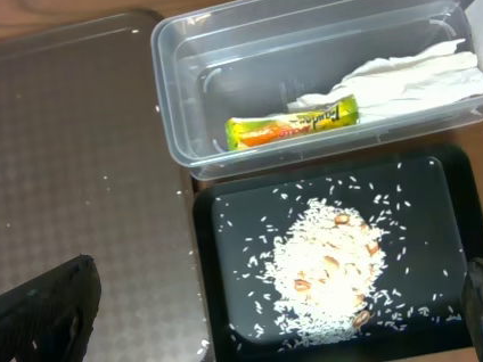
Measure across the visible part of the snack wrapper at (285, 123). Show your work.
Real span ≈ 13.2 cm
Endpoints: (227, 135), (357, 110)
Span in the image = √((357 - 227)² + (135 - 110)²) = 132 px
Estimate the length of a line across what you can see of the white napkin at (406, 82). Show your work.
Real span ≈ 19.4 cm
Endpoints: (290, 112), (476, 65)
Span in the image = √((476 - 290)² + (112 - 65)²) = 192 px
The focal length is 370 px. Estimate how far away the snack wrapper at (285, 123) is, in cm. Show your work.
Distance = focal length × real span / span in the image = 370 × 13.2 / 132 = 37.0 cm
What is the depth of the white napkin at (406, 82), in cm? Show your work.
Distance = focal length × real span / span in the image = 370 × 19.4 / 192 = 37.4 cm
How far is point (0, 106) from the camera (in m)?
0.422
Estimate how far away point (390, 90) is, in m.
0.374
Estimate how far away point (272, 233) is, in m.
0.383
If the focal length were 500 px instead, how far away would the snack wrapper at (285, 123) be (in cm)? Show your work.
Distance = focal length × real span / span in the image = 500 × 13.2 / 132 = 50.0 cm
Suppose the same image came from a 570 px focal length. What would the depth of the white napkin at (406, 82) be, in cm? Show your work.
Distance = focal length × real span / span in the image = 570 × 19.4 / 192 = 57.6 cm
